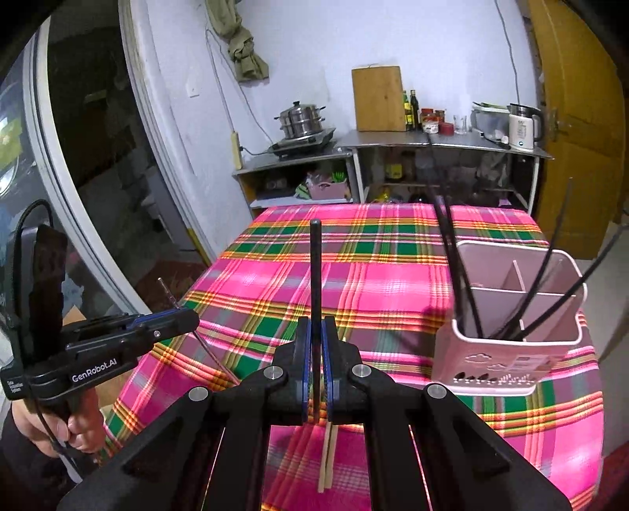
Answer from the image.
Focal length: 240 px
the spot at pixel column 390, row 197 distance from the spot at pixel column 199, row 147 (inches) ... 49.4
the spot at pixel column 374, row 140 distance from the spot at pixel column 223, row 236 (inches) ... 41.6
the spot at pixel column 423, row 189 distance from the spot at pixel column 315, row 155 (inches) ... 29.8
the spot at pixel column 423, row 189 depth (from camera) (inches) ... 56.1
sensor-to-spot at pixel column 315, row 155 distance (inches) ... 47.0
